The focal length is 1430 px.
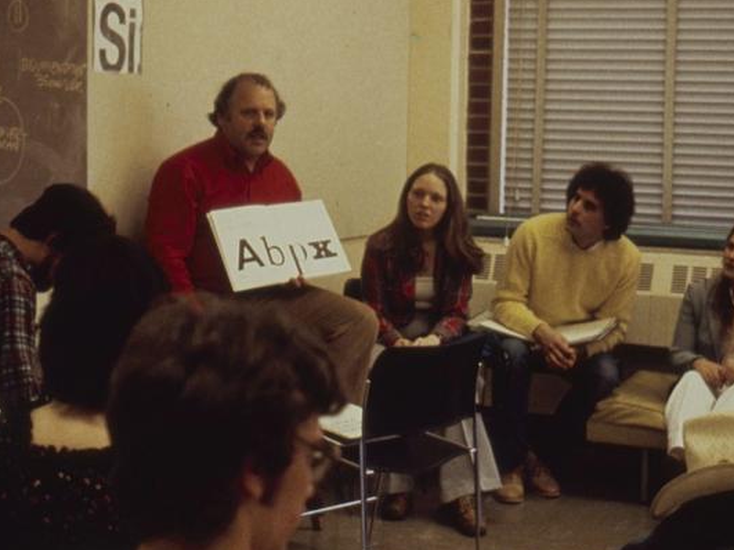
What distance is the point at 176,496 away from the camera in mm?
1346

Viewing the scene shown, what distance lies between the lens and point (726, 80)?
21.3ft

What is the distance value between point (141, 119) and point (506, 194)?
7.86ft

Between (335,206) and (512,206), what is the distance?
1.10m

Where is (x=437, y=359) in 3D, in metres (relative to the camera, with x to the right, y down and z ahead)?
(0.22, 0.26, 4.39)

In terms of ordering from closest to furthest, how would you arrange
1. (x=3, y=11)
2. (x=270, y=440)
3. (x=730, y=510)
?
1. (x=270, y=440)
2. (x=730, y=510)
3. (x=3, y=11)

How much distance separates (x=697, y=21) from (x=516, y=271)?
5.29ft

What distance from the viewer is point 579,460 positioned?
611cm

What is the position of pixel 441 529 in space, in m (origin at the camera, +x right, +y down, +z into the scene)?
(0.27, 0.92, 5.15)

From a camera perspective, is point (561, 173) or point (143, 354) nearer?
point (143, 354)

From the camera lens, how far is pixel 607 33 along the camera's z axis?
6.66 m

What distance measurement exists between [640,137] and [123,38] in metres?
2.76

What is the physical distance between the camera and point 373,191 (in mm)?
6503

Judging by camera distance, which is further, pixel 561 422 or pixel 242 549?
pixel 561 422

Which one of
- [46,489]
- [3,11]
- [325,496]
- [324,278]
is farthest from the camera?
[324,278]

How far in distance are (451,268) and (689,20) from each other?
6.14 feet

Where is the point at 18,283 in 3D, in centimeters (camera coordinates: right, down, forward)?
(-89, 2, 363)

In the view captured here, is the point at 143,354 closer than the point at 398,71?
Yes

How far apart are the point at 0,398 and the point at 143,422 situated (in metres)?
2.26

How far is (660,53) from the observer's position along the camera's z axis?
6.59 m

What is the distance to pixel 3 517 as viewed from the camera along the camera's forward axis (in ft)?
7.52

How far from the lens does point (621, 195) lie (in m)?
5.75

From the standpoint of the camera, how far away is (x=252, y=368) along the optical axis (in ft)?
4.43
